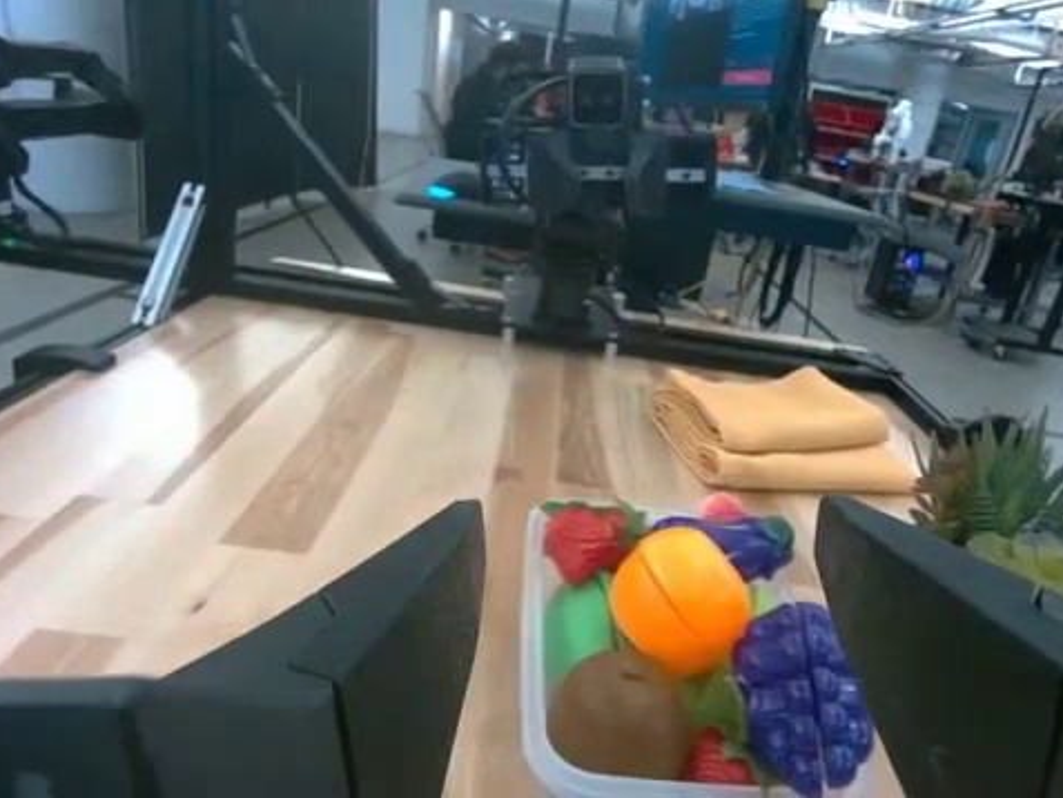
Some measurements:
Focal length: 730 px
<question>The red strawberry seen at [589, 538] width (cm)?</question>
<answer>3.9</answer>
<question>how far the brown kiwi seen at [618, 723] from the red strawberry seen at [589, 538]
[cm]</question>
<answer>9.6</answer>
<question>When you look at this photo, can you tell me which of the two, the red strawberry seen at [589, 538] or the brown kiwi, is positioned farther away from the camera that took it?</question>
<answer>red strawberry</answer>
